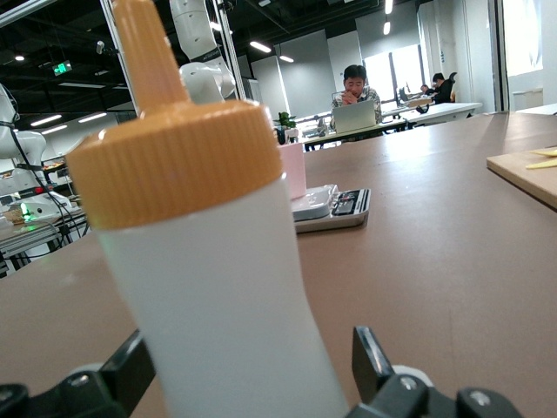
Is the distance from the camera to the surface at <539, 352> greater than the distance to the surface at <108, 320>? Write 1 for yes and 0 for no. 0
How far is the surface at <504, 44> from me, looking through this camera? ~135.7cm
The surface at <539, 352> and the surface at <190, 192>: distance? ~21.9cm
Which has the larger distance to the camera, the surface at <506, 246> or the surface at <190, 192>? the surface at <506, 246>
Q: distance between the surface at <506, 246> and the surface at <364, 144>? ~114.5cm
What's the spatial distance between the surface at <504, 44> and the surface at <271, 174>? ~170.6cm
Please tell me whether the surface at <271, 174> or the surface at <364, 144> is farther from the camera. the surface at <364, 144>
